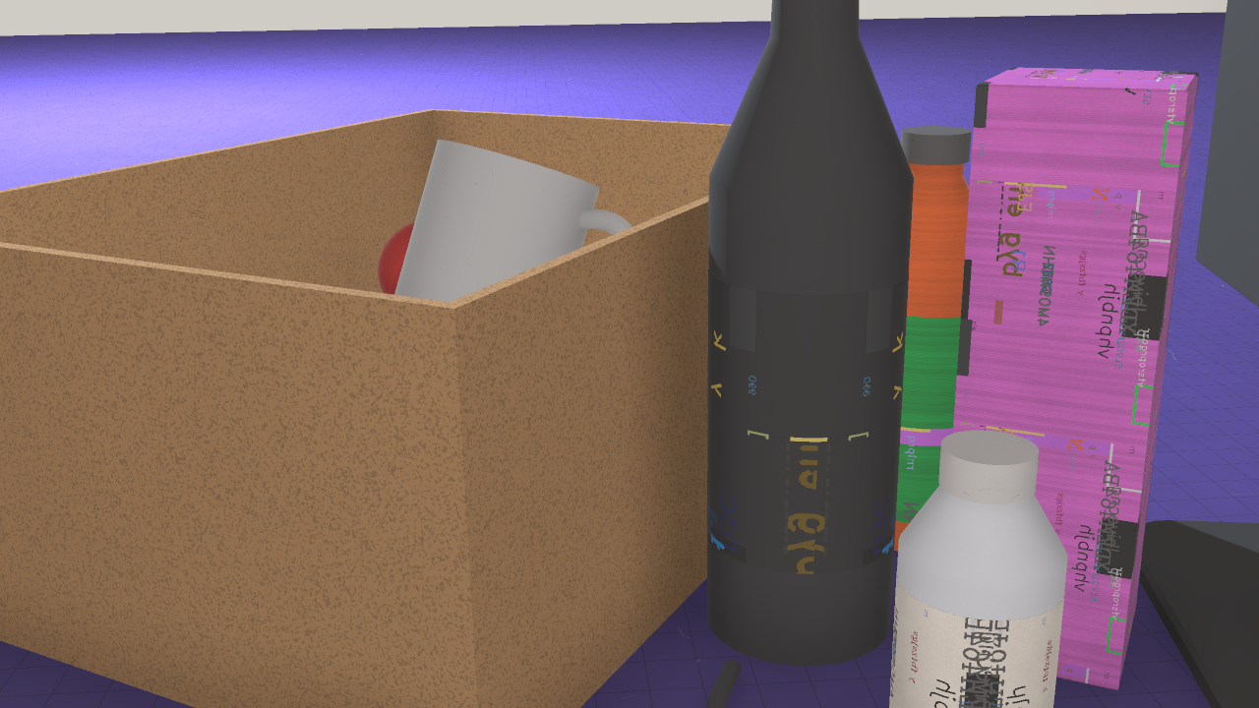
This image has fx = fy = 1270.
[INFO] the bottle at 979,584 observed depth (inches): 15.4
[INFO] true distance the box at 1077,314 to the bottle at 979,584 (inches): 4.4
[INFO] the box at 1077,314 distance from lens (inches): 17.5
